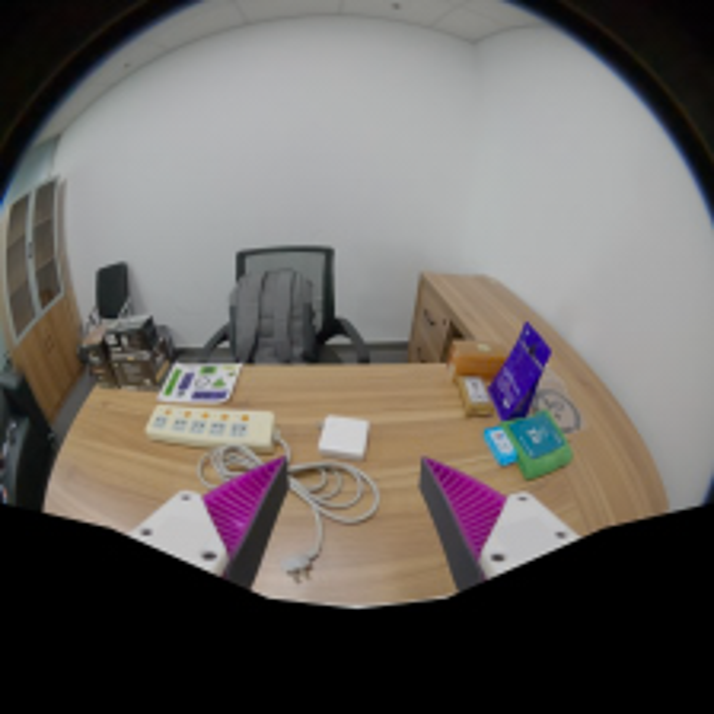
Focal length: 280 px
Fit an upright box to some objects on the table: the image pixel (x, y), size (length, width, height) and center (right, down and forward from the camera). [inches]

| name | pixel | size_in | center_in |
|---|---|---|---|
| blue small box | [498, 441] | [3.2, 1.8, 0.9] | [10.7, 6.8, 18.3] |

